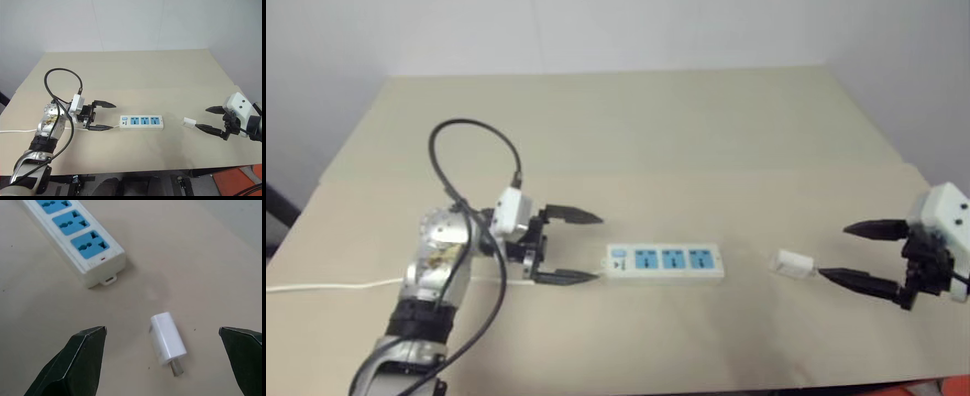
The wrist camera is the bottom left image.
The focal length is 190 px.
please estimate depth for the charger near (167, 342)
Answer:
roughly 175 millimeters
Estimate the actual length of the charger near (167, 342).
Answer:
roughly 64 millimeters
